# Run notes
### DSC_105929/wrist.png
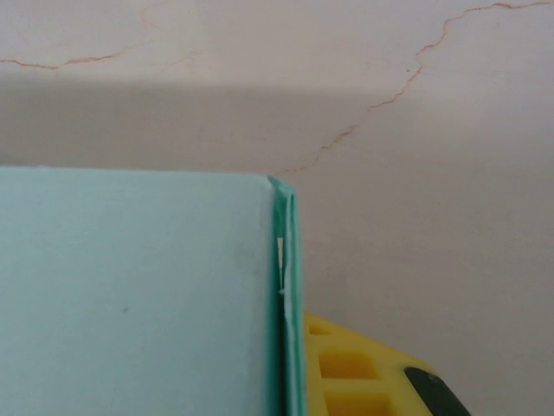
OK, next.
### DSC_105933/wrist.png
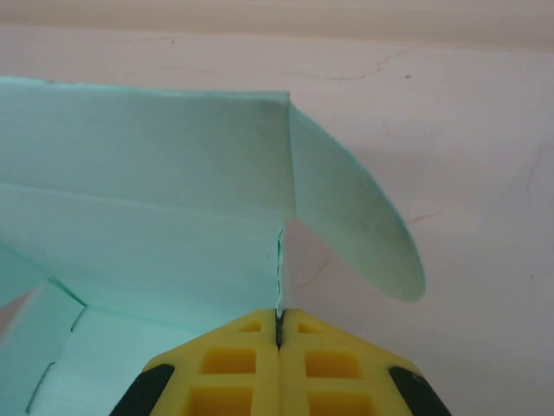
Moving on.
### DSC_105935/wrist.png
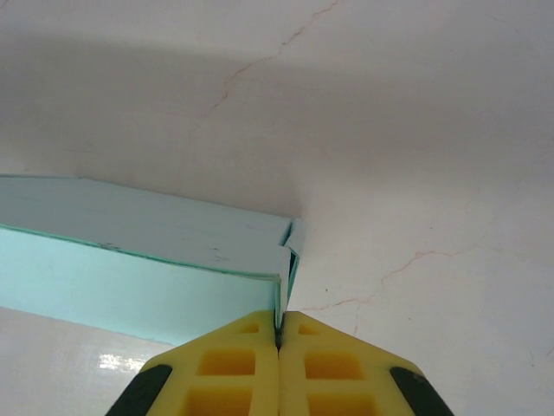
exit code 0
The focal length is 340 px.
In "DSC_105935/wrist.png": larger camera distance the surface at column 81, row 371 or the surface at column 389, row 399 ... the surface at column 81, row 371
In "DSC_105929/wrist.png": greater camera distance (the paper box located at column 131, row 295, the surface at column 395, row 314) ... the surface at column 395, row 314
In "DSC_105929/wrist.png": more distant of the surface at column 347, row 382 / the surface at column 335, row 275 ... the surface at column 335, row 275
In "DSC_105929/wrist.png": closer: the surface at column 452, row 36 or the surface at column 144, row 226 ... the surface at column 144, row 226
